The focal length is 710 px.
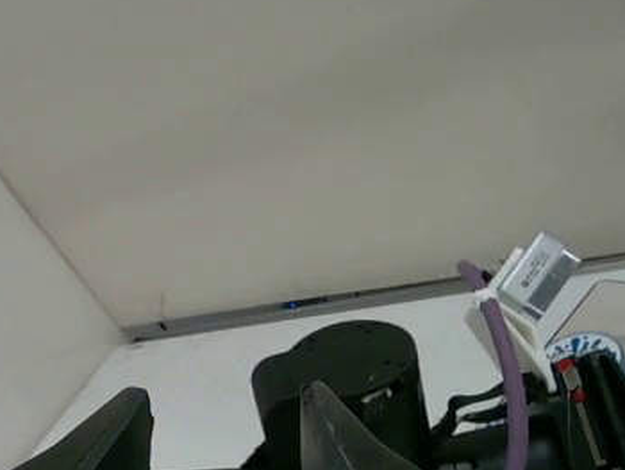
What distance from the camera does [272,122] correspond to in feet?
2.61

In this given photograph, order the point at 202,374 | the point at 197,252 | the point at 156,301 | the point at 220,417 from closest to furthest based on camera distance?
the point at 220,417, the point at 202,374, the point at 197,252, the point at 156,301

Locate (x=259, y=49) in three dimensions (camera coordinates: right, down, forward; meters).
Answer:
(-0.056, -0.191, 0.750)

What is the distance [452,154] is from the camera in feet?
2.45

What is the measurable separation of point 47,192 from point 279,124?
15.51 inches

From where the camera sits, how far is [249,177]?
2.795 feet

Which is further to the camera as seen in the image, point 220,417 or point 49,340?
point 49,340

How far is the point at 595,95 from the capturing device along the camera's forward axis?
667 mm

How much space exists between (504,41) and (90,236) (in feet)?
2.05

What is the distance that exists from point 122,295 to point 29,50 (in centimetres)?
38.7

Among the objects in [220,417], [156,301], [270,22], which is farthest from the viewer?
[156,301]

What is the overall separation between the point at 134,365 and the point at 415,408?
0.80 metres

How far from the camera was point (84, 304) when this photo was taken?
3.511ft

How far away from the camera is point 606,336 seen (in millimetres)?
530

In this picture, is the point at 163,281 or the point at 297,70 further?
the point at 163,281

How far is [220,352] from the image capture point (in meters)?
0.93

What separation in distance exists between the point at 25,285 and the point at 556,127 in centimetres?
72.5

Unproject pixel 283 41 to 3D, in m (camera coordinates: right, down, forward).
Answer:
(-0.032, -0.193, 0.736)

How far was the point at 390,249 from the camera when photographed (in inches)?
33.17

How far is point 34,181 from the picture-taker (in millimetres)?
981

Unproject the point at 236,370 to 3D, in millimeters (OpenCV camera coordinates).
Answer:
(-96, 169, 867)

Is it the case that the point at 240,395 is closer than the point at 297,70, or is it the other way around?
the point at 297,70

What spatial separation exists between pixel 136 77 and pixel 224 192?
0.17 metres
